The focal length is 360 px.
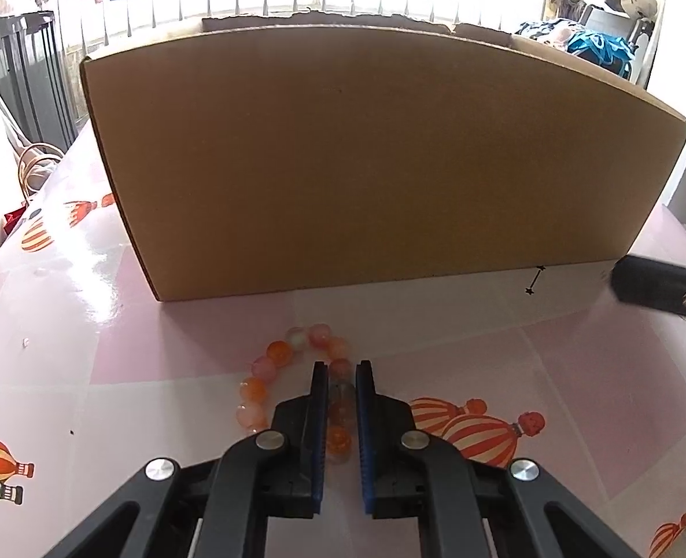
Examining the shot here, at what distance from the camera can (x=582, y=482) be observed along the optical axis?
9.8 centimetres

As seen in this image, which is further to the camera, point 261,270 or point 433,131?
point 261,270

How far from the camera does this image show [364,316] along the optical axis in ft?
0.508

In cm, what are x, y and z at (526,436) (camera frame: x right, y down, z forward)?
(7.1, 6.0, 11.5)

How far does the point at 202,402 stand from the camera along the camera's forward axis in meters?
0.121

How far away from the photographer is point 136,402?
4.65 inches

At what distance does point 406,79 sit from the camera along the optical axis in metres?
0.097

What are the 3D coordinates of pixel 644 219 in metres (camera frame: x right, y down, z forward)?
(0.199, -0.041, 0.169)

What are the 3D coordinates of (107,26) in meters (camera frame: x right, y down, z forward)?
(-1.250, -1.357, 1.214)

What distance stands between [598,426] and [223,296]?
0.593 feet

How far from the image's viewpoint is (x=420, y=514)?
2.53 inches

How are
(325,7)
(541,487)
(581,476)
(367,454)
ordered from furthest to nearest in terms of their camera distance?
(325,7)
(581,476)
(367,454)
(541,487)

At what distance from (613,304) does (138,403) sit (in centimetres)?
24.9

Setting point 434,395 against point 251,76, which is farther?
point 434,395

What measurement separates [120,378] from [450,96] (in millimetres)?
165

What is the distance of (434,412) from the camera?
123mm

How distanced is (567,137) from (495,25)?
7.217 ft

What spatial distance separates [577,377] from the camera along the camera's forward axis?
133 millimetres

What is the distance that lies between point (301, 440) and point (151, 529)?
0.142 feet

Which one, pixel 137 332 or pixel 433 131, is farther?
pixel 137 332

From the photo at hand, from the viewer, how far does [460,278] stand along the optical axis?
0.174m

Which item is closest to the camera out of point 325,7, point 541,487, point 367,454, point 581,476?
point 541,487

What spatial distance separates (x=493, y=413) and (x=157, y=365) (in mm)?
137
